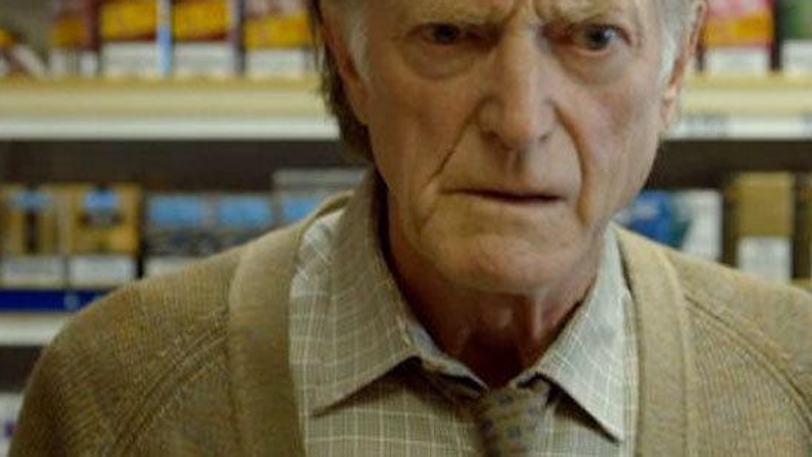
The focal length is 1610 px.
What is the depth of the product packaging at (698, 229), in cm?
310.0
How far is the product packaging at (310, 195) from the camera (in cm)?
310.0
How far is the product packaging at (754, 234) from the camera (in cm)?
305.9
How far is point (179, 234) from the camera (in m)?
3.094
